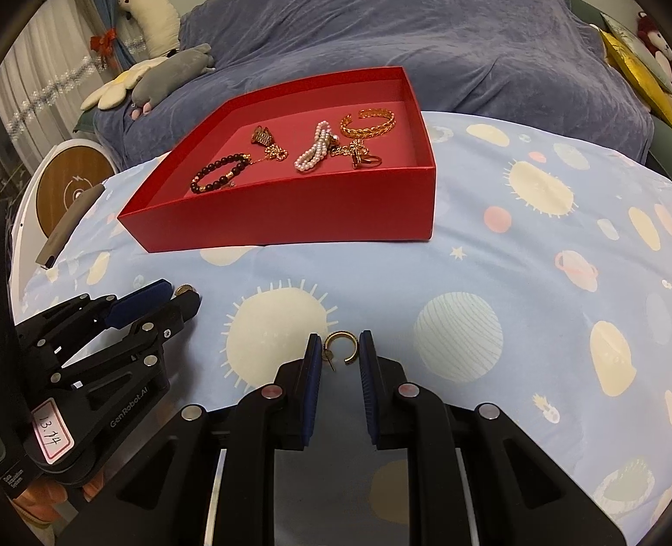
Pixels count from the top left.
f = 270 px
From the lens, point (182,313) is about 14.4 cm away.
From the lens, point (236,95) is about 64.0 cm away.
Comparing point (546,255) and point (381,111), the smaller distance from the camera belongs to point (546,255).
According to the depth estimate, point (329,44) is 64.8 cm from the camera.
